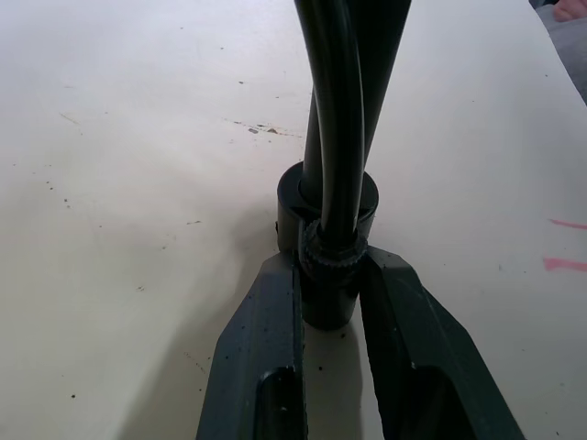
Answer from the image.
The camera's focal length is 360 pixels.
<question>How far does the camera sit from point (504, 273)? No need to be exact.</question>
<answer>about 0.11 meters</answer>
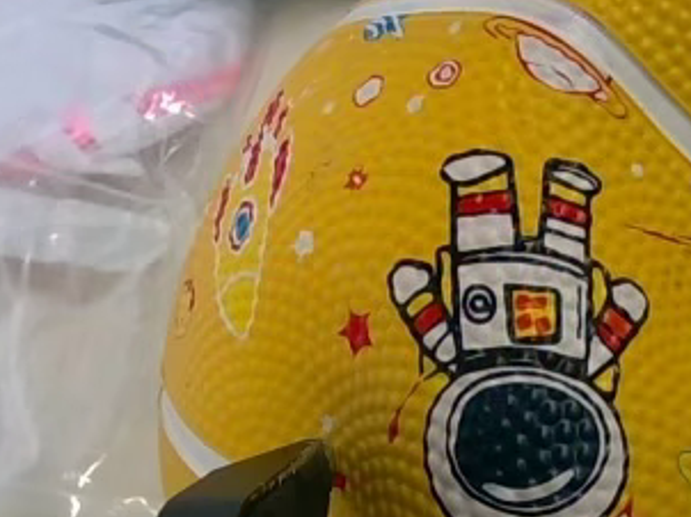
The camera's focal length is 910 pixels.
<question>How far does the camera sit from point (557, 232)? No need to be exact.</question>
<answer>about 0.10 meters</answer>
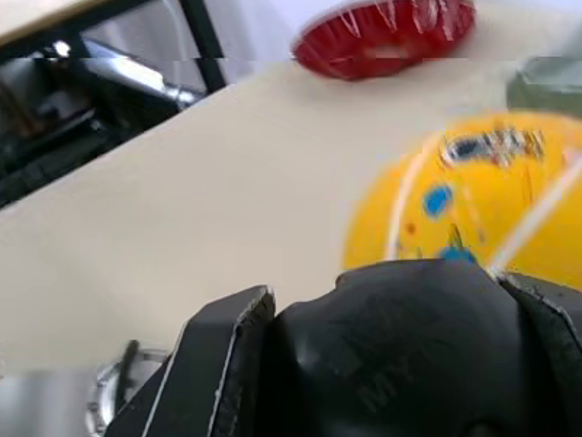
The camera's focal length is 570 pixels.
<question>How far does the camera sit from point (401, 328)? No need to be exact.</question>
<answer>about 0.07 meters</answer>
